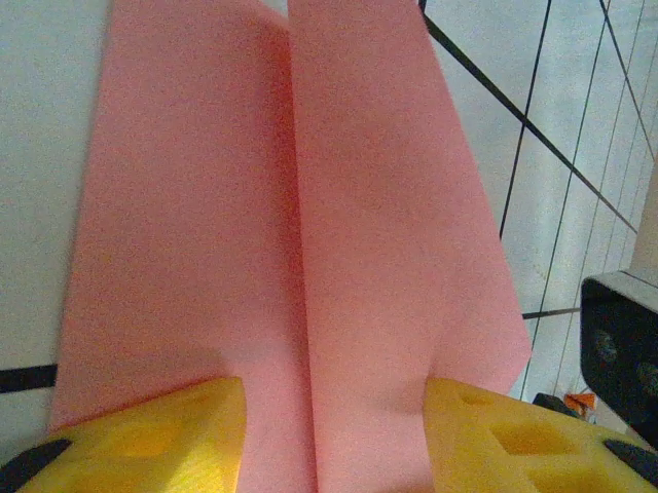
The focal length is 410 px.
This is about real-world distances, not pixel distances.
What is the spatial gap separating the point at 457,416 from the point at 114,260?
67 mm

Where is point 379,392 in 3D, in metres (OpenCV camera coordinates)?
(0.014, 0.038, 0.107)

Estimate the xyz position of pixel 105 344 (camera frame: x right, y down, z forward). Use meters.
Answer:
(-0.040, 0.017, 0.073)

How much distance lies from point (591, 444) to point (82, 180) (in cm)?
9.1

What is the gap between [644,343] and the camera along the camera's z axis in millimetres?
111

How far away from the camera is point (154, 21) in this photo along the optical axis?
0.226ft

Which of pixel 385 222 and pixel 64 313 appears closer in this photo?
pixel 64 313

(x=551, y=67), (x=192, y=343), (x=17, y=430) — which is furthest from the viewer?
(x=551, y=67)

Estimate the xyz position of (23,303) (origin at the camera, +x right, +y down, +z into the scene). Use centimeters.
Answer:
(-4.7, 0.9, 6.3)

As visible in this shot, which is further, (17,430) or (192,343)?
(192,343)

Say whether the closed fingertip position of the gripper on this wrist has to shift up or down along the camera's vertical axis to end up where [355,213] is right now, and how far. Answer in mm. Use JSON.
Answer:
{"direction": "up", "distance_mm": 43}

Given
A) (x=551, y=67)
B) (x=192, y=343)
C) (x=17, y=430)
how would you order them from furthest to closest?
(x=551, y=67), (x=192, y=343), (x=17, y=430)

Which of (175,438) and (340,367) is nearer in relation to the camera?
(175,438)

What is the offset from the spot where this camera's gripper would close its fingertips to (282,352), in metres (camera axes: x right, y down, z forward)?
(-0.013, -0.007, 0.012)

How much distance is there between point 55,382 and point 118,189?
0.034 m

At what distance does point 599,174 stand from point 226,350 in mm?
350

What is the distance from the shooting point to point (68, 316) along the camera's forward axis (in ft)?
0.222

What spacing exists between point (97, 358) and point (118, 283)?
0.014 m

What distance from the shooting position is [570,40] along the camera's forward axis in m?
0.220

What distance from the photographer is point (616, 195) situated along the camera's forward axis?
1.295ft

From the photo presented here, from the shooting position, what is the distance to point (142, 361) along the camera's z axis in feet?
0.257

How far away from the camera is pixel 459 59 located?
0.465 feet

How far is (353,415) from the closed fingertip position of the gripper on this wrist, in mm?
18

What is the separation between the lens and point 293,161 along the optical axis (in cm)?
9.6

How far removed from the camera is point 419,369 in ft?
0.355

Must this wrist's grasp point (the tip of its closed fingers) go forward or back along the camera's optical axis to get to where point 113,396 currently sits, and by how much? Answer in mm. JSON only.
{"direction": "back", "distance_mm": 18}
